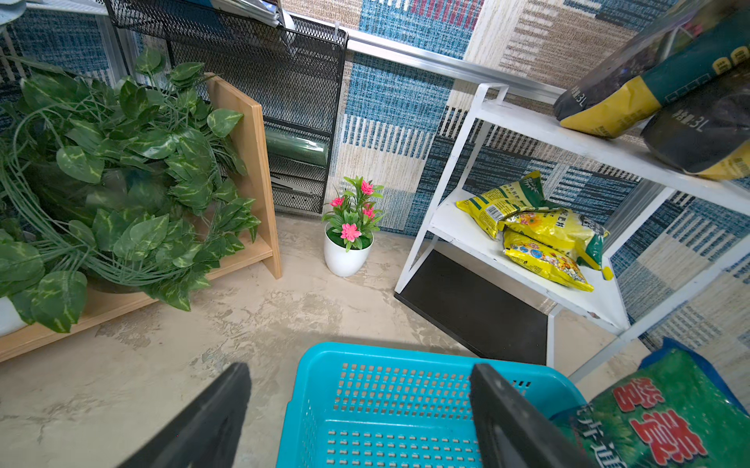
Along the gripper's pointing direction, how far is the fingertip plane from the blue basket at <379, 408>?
136 mm

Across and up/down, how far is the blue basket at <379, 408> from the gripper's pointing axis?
21 mm to the right, then 252 mm down

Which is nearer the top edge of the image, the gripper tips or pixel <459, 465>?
The gripper tips

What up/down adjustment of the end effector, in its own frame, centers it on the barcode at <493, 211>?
84 mm down

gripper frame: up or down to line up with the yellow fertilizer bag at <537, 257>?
Down

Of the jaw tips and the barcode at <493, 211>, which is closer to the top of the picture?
The barcode at <493, 211>

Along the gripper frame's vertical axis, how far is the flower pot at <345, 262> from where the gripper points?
198 mm down

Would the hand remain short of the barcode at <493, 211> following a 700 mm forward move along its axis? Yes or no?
No

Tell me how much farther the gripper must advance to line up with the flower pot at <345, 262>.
363 mm

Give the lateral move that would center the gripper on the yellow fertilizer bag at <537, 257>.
245 mm to the right

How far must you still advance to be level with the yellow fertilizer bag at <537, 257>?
246 mm

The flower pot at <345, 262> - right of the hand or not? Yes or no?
No

